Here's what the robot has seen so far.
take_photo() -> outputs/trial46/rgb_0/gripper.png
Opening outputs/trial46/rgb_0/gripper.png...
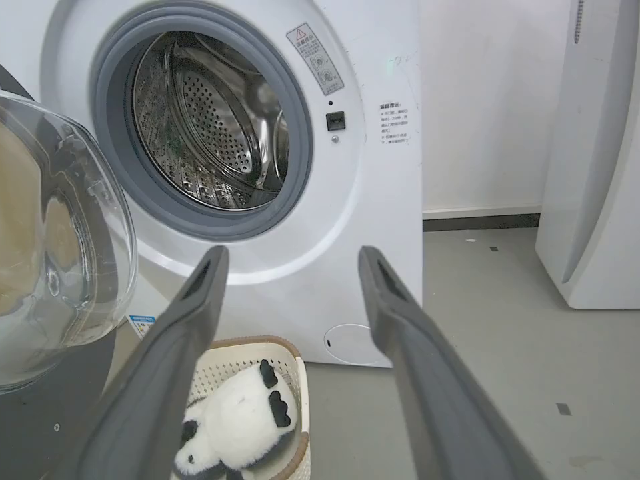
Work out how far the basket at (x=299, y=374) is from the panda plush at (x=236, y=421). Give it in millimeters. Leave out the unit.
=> 121
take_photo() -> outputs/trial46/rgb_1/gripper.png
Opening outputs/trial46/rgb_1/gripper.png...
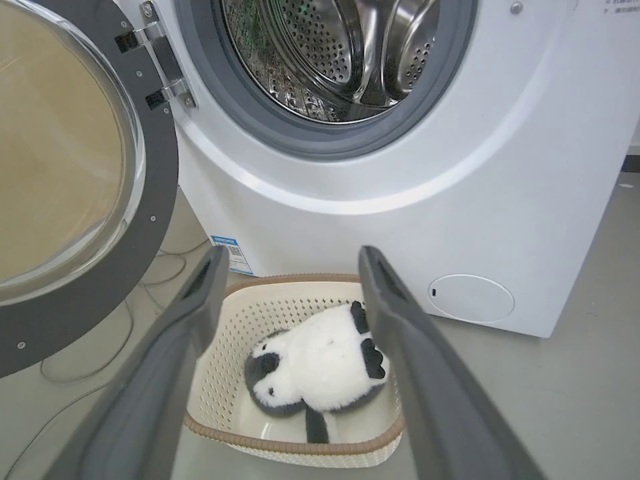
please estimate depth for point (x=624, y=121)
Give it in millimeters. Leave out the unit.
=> 293
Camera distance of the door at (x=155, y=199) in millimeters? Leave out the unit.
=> 461
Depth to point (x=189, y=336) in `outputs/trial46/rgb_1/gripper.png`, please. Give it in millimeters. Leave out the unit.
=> 76
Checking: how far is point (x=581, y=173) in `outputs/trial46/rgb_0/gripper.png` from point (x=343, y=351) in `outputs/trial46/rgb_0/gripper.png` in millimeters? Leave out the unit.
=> 531
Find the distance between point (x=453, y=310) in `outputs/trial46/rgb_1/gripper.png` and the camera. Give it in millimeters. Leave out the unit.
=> 546
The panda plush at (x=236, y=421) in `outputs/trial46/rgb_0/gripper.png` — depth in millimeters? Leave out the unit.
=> 483
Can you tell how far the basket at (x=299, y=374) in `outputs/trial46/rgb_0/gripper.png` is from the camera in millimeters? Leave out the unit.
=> 485
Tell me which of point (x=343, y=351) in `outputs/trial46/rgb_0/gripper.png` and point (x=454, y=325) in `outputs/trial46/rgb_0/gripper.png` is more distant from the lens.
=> point (x=454, y=325) in `outputs/trial46/rgb_0/gripper.png`
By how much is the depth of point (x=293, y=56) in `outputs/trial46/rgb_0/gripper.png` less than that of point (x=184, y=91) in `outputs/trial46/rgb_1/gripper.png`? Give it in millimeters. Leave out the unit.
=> 83
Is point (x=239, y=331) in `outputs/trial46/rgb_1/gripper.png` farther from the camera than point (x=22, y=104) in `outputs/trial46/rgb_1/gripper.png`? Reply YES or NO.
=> YES
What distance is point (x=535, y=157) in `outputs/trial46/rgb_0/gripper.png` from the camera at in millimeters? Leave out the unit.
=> 867
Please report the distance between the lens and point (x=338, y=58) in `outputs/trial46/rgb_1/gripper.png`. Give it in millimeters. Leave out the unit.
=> 717
